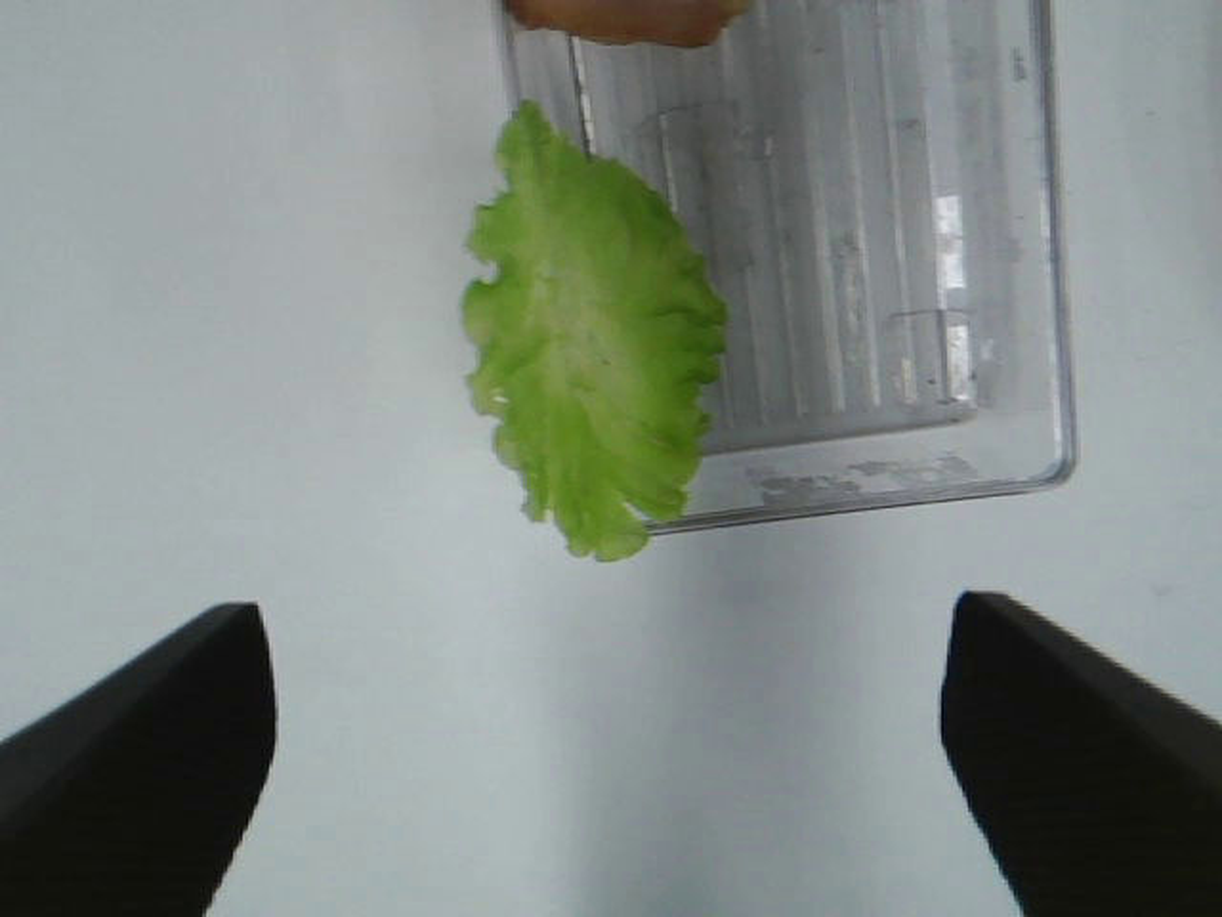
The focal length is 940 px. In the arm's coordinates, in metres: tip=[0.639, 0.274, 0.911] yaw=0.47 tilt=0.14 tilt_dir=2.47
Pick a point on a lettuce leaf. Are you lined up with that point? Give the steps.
Lettuce leaf: pixel (596, 363)
Where the gripper would land: (627, 403)
Gap right in the image ≈ -0.009 m
Gap up in the image ≈ 0.013 m
Image right, in the arm's axes = (cos(yaw), sin(yaw)) = (cos(0.47), sin(0.47)) = (0.892, 0.453)
Image up, in the arm's axes = (-sin(yaw), cos(yaw)) = (-0.453, 0.892)
Move = gap right × image right + gap up × image up = -0.009 × (0.892, 0.453) + 0.013 × (-0.453, 0.892) = (-0.014, 0.008) m
Target = tip + move = (0.639, 0.274) + (-0.014, 0.008) = (0.625, 0.282) m
Distance to move = √((-0.014)² + 0.008²) = 0.016 m
Lined up (within 0.02 m)? 0.016 < 0.02, so yes
